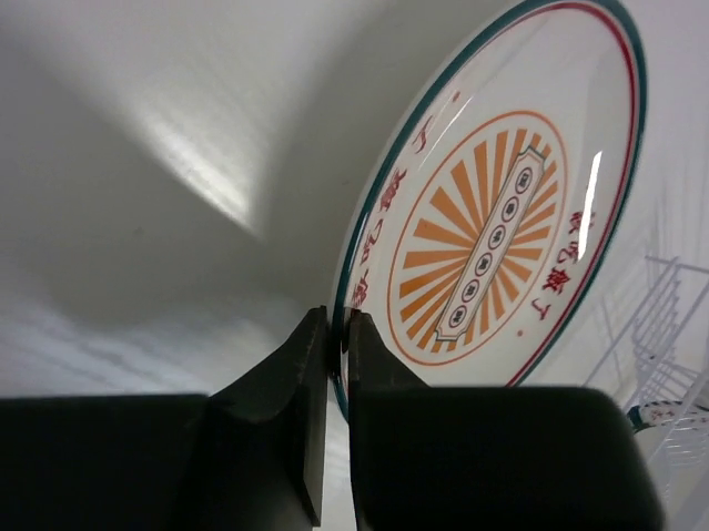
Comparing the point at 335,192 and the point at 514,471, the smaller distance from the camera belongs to the point at 514,471.
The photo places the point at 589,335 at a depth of 35.3 cm.
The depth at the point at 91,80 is 9.5 cm.
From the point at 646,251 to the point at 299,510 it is 37.7 cm.
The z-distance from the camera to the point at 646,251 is 35.1 cm.
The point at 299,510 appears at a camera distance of 7.3 cm.
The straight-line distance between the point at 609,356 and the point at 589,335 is 8.1 cm.
